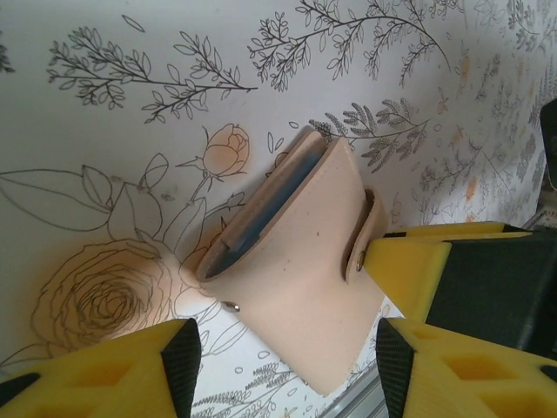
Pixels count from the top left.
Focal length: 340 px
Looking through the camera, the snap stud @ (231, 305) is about 0.116 meters away.
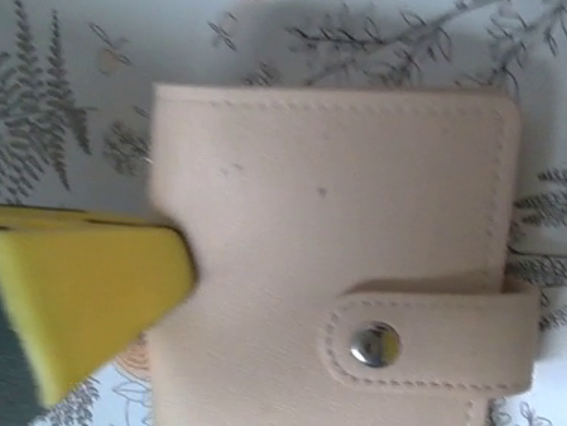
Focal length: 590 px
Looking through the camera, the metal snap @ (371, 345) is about 0.120 meters away.
